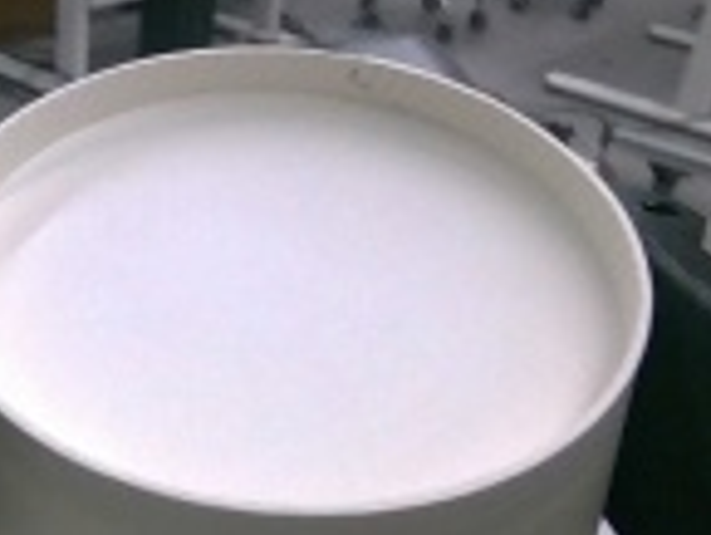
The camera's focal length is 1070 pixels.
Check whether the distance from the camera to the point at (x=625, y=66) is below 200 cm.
no
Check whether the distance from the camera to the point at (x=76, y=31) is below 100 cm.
no
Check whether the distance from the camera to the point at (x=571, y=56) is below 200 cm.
no
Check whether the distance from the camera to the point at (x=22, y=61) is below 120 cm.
no
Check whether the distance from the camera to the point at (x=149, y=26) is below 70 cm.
no
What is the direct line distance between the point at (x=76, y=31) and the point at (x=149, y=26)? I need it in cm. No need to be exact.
91 cm
